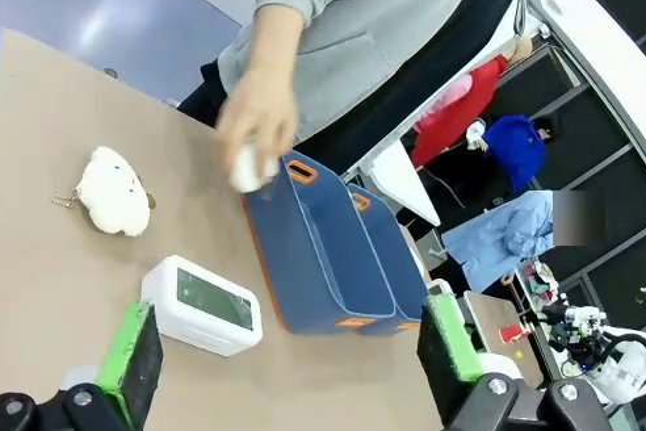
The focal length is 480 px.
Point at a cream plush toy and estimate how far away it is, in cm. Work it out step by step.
Location: (114, 192)
Endpoints: (89, 162), (139, 235)
Size in pixels = √((139 − 89)² + (235 − 162)²) = 88 px
Real size ≈ 9.3 cm
Depth = focal length × real size ÷ size in pixels = 480 × 9.3 ÷ 88 = 50.7 cm
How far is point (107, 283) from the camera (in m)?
0.45
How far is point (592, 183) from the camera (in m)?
3.43
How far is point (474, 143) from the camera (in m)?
3.42
